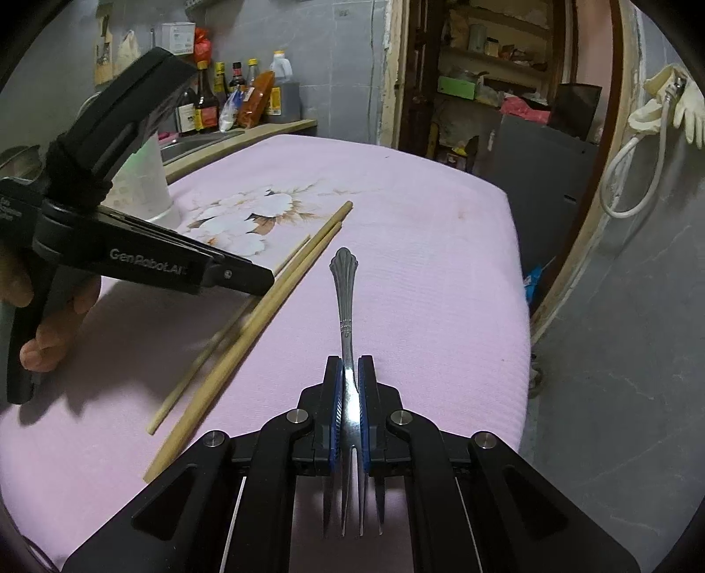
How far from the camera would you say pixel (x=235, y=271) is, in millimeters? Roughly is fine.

149

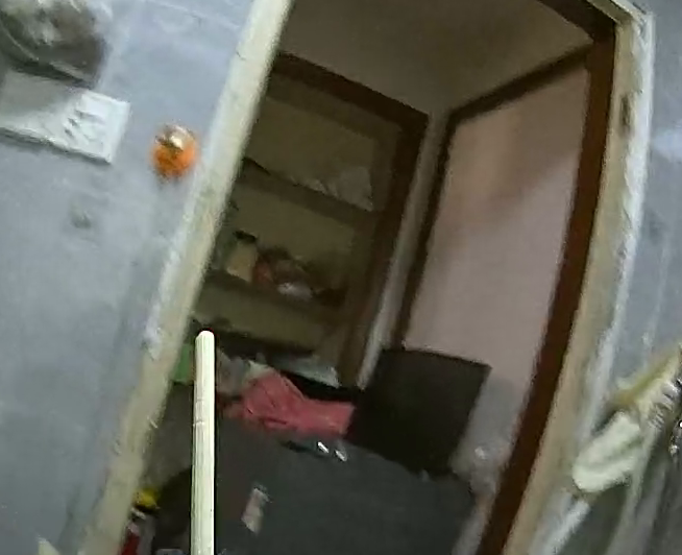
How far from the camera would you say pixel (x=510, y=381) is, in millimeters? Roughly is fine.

1488

